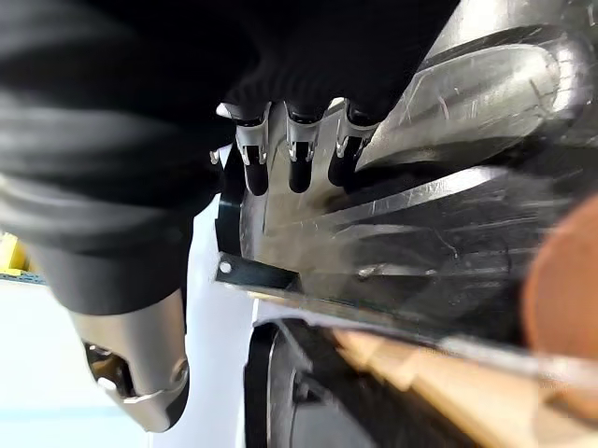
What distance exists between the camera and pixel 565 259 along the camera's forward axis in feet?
0.291

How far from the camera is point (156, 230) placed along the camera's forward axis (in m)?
0.062

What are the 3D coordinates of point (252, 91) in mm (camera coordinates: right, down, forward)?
(-8, -38, 76)

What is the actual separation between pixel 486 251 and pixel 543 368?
40 mm

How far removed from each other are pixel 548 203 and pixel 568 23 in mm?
62

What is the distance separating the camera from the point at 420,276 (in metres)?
0.127

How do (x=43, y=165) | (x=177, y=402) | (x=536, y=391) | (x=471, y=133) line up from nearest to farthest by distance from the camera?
(x=43, y=165) < (x=536, y=391) < (x=177, y=402) < (x=471, y=133)

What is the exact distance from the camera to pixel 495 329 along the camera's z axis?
102 mm

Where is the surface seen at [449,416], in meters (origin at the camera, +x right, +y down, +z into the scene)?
(0.044, 0.048, 0.079)

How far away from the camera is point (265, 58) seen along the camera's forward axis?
6.4 cm

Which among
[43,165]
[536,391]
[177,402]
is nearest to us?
[43,165]

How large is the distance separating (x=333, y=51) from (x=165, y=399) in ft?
0.342

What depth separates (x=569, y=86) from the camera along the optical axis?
0.095 metres

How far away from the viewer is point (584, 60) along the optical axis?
3.61 inches

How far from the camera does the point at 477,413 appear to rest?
0.074 meters

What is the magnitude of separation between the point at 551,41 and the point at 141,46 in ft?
0.435

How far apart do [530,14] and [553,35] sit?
13mm

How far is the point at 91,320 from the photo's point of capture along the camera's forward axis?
2.75 inches

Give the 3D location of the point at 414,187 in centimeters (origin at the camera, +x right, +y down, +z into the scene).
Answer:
(6.0, -2.4, 13.8)

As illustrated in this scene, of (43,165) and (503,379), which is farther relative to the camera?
(503,379)

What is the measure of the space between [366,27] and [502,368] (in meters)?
0.107

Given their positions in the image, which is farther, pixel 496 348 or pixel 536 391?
pixel 496 348

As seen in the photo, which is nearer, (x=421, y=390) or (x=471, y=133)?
(x=421, y=390)
